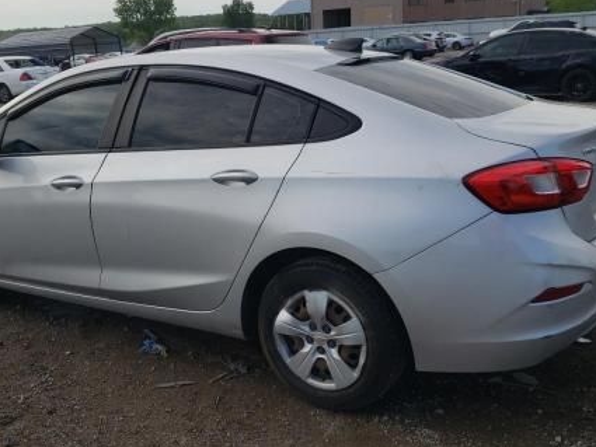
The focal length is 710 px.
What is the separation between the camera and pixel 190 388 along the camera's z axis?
355cm

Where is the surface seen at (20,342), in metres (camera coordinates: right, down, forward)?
(-1.66, 0.71, 4.14)

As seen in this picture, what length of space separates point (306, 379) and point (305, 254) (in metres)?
0.60

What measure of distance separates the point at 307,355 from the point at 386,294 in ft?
1.63

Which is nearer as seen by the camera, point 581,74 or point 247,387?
point 247,387

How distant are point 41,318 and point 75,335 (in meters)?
0.41

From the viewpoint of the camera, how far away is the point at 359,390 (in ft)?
10.1

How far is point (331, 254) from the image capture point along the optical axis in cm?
300

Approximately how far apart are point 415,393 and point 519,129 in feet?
4.32

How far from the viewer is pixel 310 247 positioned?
298cm

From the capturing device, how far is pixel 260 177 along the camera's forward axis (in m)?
3.13

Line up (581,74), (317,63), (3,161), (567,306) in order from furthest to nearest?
(581,74) → (3,161) → (317,63) → (567,306)

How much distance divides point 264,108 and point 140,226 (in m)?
0.86

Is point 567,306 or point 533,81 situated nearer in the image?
point 567,306

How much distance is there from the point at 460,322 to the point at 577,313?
0.46 metres

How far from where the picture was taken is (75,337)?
165 inches

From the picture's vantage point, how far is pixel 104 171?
3628mm

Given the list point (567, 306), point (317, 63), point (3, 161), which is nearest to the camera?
point (567, 306)

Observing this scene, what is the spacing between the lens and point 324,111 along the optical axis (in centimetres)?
310

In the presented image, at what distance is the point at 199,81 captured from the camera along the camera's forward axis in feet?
11.5

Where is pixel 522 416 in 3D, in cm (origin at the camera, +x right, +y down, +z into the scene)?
(99, 86, 316)

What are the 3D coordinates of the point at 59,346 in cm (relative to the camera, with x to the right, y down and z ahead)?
(-140, 72, 407)

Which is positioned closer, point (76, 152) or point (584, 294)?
point (584, 294)
